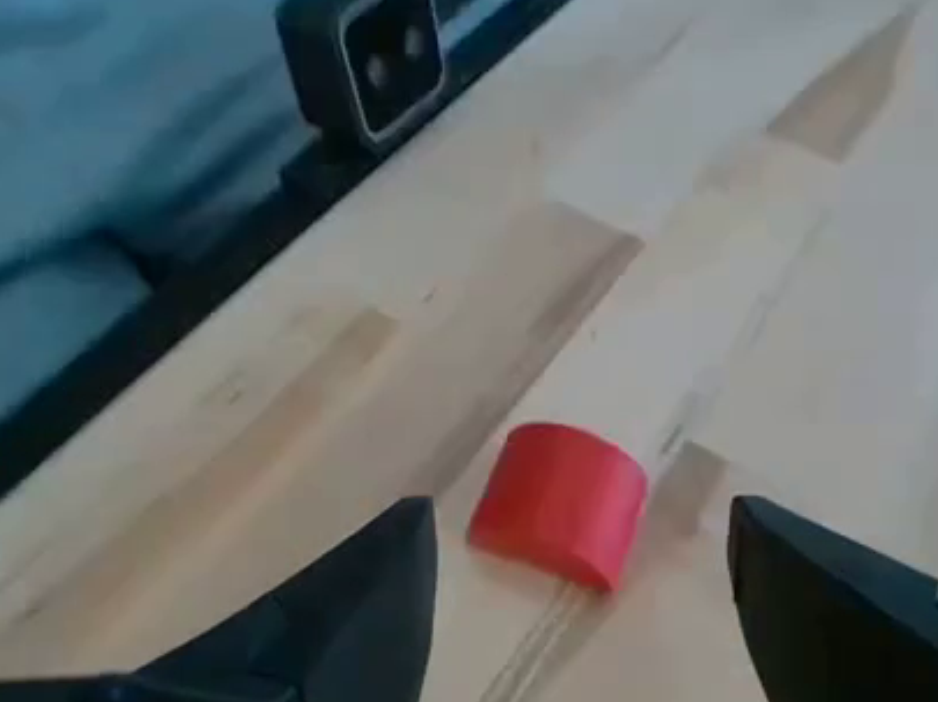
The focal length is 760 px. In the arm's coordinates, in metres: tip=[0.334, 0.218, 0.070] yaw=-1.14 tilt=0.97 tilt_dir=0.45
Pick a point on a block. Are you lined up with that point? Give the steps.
Block: at (557, 506)
Where the gripper would land, going straight down: (578, 675)
Error right in the image ≈ -0.004 m
Error up in the image ≈ 0.033 m
Image right, in the arm's axes = (cos(yaw), sin(yaw)) = (cos(-1.14), sin(-1.14)) = (0.418, -0.909)
Image up, in the arm's axes = (-sin(yaw), cos(yaw)) = (0.909, 0.418)
Move = error right × image right + error up × image up = -0.004 × (0.418, -0.909) + 0.033 × (0.909, 0.418) = (0.028, 0.017) m
Target = tip + move = (0.334, 0.218) + (0.028, 0.017) = (0.362, 0.235) m
Distance to move = √(0.028² + 0.017²) = 0.033 m
Lined up (within 0.02 m)? 0.033 ≥ 0.02, so no
